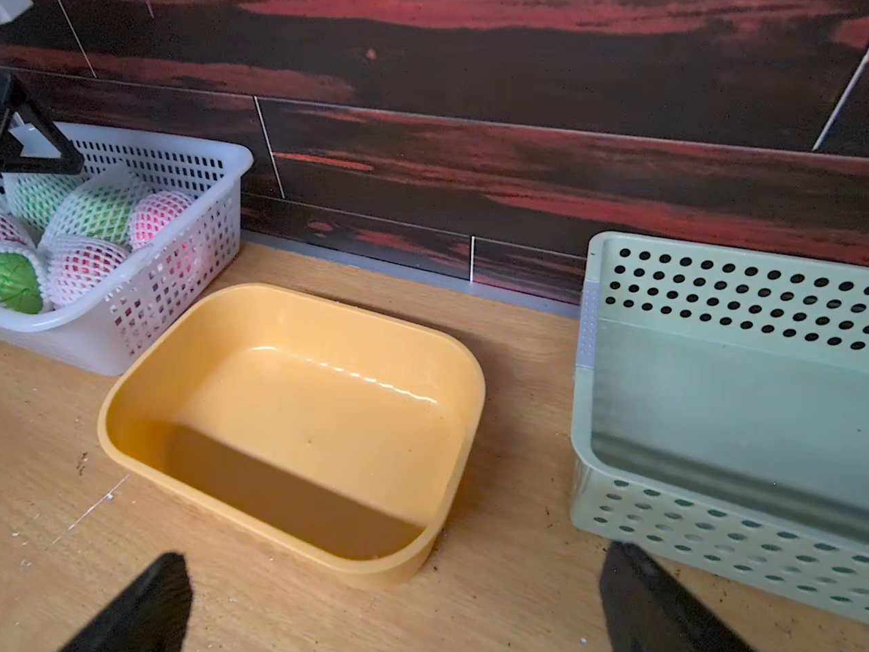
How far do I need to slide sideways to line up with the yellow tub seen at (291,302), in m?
0.083m to the left.
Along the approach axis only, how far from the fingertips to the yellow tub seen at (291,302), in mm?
Approximately 278mm.
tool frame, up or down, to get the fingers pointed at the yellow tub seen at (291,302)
Down.
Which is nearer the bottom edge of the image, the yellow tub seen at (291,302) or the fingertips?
The fingertips.
